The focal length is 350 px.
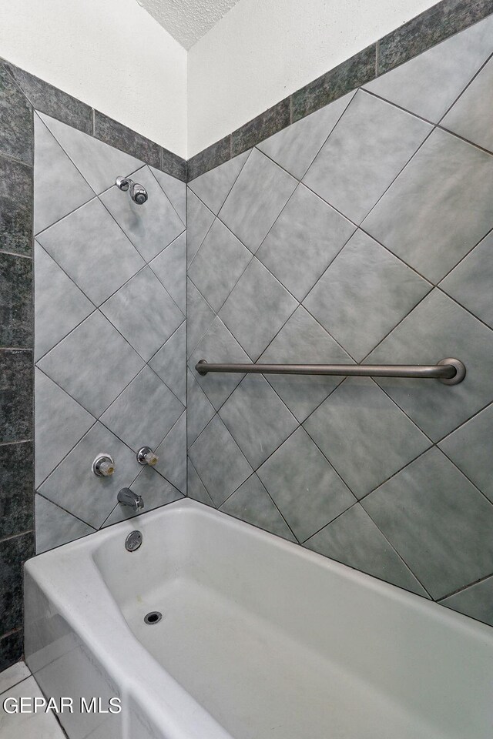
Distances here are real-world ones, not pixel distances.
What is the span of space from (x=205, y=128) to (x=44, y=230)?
2.60 feet

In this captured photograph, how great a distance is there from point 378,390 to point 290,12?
123 cm

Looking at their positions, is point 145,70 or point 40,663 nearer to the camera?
point 40,663

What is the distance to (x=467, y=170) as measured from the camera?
30.9 inches

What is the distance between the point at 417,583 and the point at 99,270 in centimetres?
132

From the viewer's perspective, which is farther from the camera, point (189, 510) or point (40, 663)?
point (189, 510)

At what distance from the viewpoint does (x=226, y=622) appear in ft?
3.80

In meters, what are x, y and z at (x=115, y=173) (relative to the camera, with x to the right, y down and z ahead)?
(-0.46, -0.69, 1.21)

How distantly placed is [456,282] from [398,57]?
1.98 ft

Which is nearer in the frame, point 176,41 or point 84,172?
point 84,172

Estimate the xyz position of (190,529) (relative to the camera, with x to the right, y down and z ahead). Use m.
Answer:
(-0.22, 0.64, 1.38)

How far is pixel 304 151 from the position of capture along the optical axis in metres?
1.07

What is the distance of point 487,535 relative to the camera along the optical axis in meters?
0.78

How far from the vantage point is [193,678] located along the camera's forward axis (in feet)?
3.14

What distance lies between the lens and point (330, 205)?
1.01m

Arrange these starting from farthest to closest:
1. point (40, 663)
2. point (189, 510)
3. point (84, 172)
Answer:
point (189, 510), point (84, 172), point (40, 663)

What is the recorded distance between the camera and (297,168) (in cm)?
108

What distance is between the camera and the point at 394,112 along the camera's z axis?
89 cm

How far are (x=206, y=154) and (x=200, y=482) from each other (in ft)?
4.37

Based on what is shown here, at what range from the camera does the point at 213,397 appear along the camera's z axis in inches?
53.7

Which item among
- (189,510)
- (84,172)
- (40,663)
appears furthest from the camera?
(189,510)

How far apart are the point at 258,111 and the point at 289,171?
0.30 m

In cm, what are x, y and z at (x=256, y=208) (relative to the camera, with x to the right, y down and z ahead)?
(4, -56, 120)
